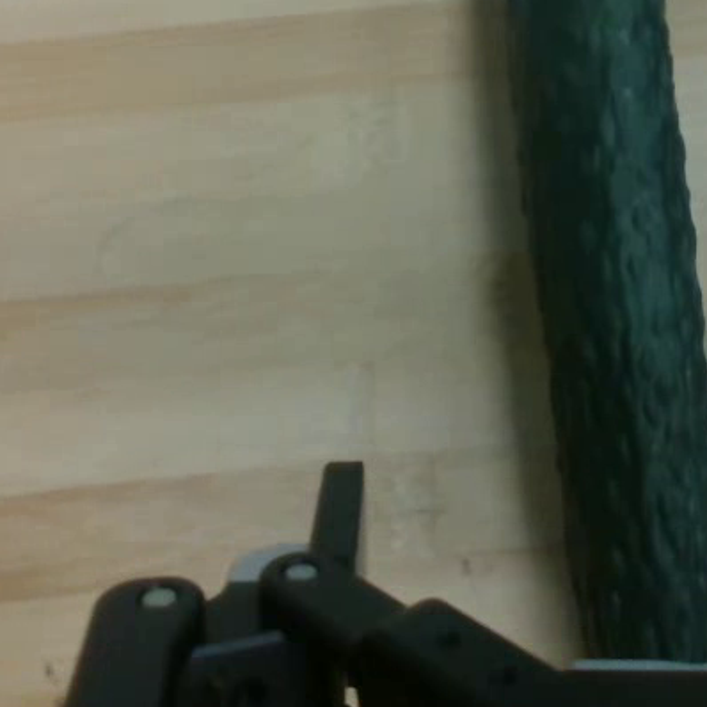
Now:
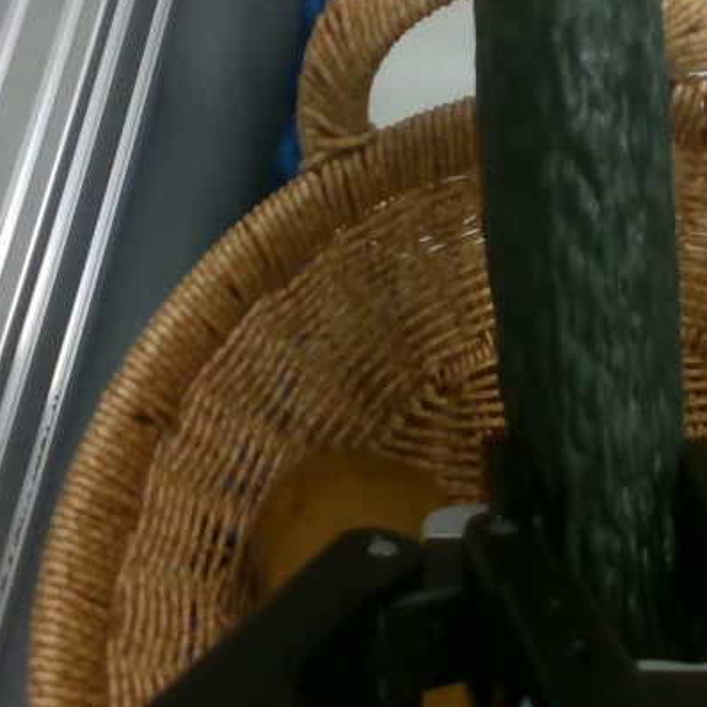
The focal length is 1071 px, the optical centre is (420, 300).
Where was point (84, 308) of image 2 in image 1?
out of view
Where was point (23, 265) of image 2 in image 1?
out of view
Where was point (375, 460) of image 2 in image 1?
out of view
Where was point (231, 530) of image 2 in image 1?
out of view
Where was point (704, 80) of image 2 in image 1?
out of view
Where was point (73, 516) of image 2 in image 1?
out of view
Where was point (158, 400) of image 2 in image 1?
out of view
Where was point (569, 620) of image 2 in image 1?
on the gripper
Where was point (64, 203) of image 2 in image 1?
out of view
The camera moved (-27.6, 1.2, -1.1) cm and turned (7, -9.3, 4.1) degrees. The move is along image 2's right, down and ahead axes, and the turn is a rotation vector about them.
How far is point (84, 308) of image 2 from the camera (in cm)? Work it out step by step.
In image 1: out of view, so can't triangulate
Depth ≈ 48.0 cm
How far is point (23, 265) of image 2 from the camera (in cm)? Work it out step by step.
In image 1: out of view, so can't triangulate
Depth ≈ 45.7 cm
